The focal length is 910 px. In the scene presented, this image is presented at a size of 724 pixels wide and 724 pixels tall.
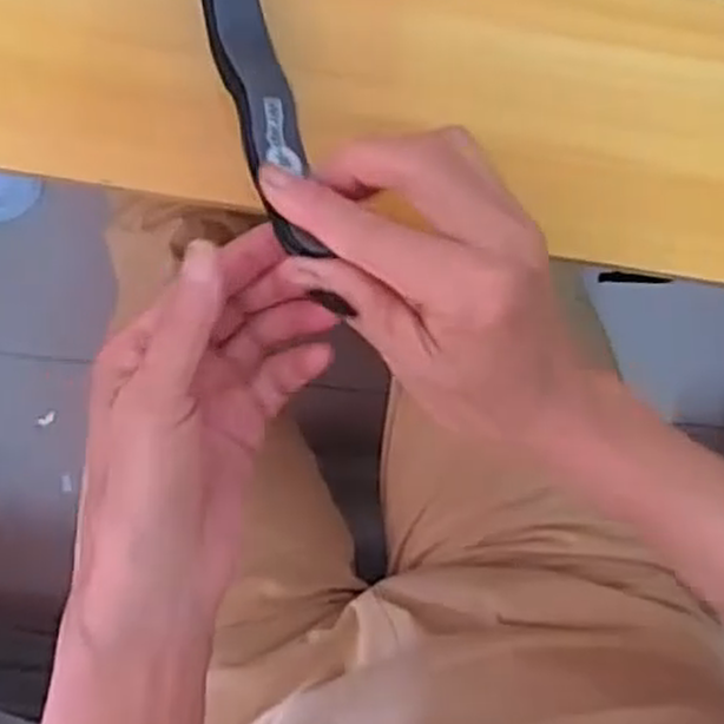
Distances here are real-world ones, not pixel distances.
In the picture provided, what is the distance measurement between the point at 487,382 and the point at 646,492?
7.0cm

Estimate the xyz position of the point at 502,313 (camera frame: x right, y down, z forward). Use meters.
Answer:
(0.043, -0.016, 0.276)

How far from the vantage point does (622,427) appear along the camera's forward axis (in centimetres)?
31.6

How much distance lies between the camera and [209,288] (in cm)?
29.5

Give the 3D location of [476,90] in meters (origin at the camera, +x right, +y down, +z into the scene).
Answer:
(0.047, -0.112, 0.361)

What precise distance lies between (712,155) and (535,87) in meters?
0.079

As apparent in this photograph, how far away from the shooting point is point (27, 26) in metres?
0.348

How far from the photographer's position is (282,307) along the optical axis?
347mm

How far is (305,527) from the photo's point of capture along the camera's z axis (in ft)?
1.663

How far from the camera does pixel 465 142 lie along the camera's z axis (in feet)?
0.956

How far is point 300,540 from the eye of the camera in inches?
19.63

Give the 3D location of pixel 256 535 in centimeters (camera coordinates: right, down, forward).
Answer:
(-5.4, 8.8, 49.0)

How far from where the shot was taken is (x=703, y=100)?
36.5 centimetres

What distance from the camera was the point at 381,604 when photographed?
464mm
